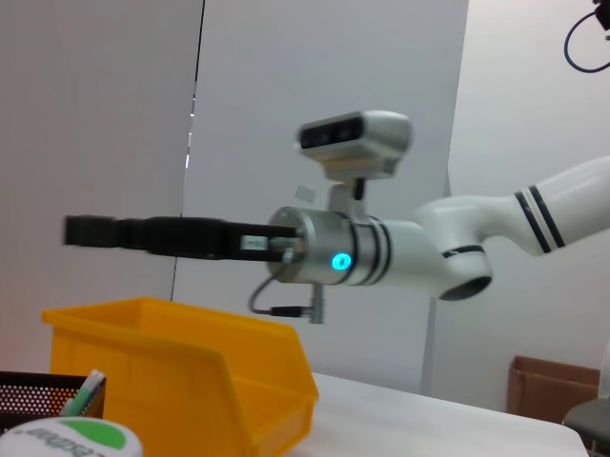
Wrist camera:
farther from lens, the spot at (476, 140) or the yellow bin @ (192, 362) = The spot at (476, 140).
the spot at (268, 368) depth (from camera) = 571 mm.
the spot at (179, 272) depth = 935 mm.
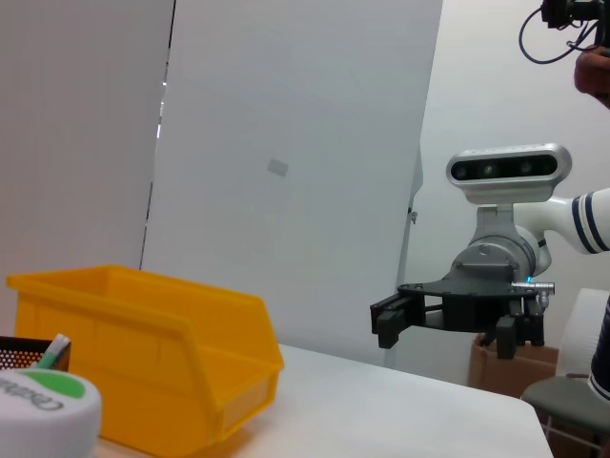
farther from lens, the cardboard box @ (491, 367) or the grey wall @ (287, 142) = The cardboard box.
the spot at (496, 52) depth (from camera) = 2533 mm.
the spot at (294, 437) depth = 549 mm.
